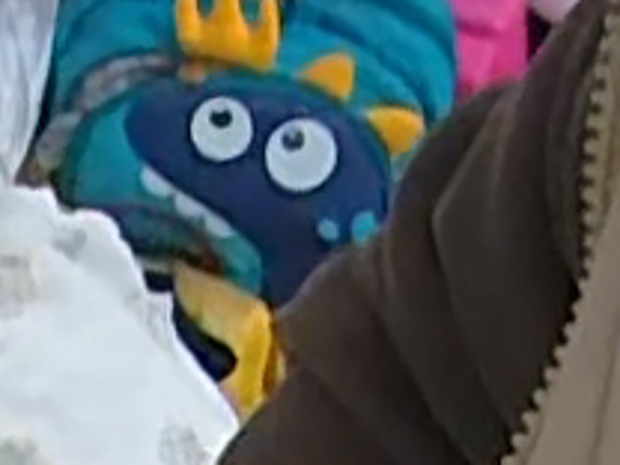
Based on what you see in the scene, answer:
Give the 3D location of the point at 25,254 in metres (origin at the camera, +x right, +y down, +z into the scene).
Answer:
(-0.145, 0.011, 0.952)

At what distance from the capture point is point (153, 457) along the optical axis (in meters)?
0.983

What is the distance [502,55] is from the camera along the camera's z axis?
1280mm

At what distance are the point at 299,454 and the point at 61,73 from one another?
0.678 meters

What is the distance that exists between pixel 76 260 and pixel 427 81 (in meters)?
0.262

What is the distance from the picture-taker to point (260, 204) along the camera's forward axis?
3.644 feet

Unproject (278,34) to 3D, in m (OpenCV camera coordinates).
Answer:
(-0.018, -0.115, 1.094)

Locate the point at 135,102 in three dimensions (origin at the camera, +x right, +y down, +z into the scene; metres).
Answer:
(-0.101, -0.075, 1.082)

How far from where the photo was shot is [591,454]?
25.7 cm

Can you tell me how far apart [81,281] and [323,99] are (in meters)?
0.209

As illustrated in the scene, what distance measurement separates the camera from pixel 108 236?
0.983 m

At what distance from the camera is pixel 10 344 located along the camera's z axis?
0.927 meters

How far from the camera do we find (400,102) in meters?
1.104

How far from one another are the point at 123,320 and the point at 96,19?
225 millimetres

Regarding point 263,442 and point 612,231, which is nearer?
point 612,231

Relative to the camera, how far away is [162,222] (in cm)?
110.6

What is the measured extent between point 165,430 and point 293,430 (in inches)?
20.37

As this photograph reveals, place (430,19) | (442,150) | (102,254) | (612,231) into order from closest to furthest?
(612,231) → (442,150) → (102,254) → (430,19)

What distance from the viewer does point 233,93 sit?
1.079 metres

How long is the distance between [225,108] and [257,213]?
7.1cm

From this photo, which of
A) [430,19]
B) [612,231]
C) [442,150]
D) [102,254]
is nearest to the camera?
[612,231]

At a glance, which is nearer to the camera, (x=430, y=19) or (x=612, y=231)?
(x=612, y=231)

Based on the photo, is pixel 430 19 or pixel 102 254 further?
pixel 430 19
